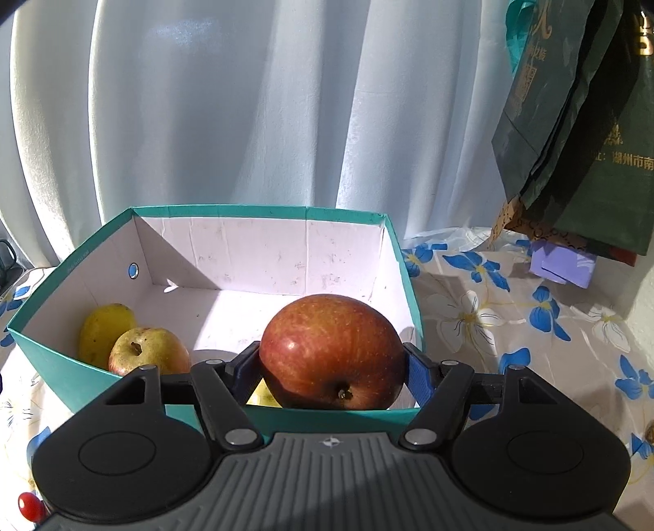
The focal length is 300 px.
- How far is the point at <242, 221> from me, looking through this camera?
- 11.6 inches
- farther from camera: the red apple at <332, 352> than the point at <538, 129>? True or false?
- false
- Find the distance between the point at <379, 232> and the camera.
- 11.5 inches
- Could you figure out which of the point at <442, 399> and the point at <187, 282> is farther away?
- the point at <187, 282>
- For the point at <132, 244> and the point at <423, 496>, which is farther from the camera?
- the point at <132, 244>
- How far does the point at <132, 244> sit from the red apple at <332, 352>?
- 12.0 inches
